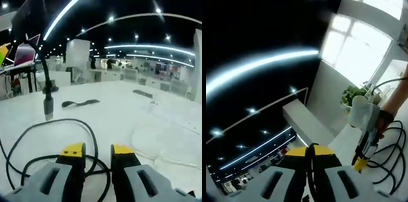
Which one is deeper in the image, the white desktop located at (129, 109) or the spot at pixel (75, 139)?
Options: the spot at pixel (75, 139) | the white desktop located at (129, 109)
the white desktop located at (129, 109)
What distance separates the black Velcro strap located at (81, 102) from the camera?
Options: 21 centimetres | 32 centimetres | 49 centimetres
32 centimetres
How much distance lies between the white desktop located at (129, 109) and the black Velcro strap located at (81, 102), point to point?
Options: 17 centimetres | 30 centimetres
17 centimetres
